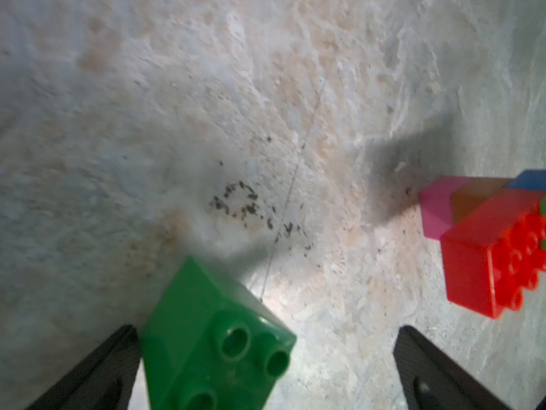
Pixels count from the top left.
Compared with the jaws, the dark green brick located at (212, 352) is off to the left.
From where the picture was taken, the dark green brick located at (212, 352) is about 7.5 centimetres away.
